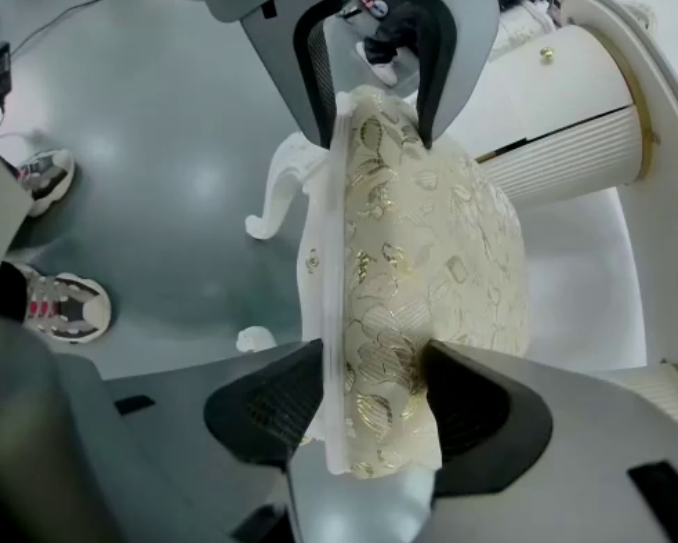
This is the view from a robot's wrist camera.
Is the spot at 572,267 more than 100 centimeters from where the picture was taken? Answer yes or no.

no

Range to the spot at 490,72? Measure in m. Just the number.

0.233

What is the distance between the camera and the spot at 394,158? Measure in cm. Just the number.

11.4

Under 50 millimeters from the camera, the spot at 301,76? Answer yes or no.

no

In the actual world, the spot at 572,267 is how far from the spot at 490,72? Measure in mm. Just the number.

663

